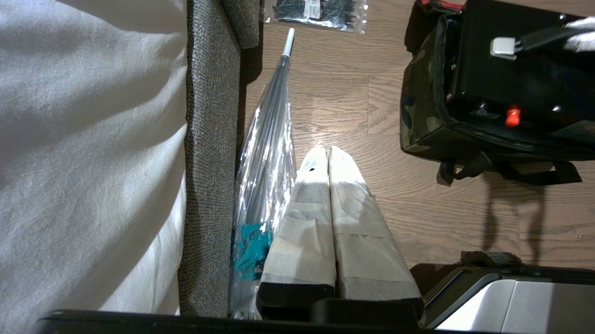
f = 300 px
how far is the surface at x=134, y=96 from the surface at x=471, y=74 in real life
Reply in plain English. Measured point to point, the surface at x=471, y=74 and the surface at x=134, y=96 are 17.8 inches apart.
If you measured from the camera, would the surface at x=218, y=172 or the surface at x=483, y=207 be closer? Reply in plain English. Of the surface at x=218, y=172 and the surface at x=483, y=207, the one in front from the camera's view is the surface at x=218, y=172.
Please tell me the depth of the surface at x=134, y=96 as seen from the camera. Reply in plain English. In this image, the depth of the surface at x=134, y=96 is roughly 8.5 inches.
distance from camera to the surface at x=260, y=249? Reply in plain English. From the viewpoint of this photo, the surface at x=260, y=249 is 20.6 inches away.
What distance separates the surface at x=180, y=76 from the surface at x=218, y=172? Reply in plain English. The surface at x=180, y=76 and the surface at x=218, y=172 sit about 6.2 inches from each other.
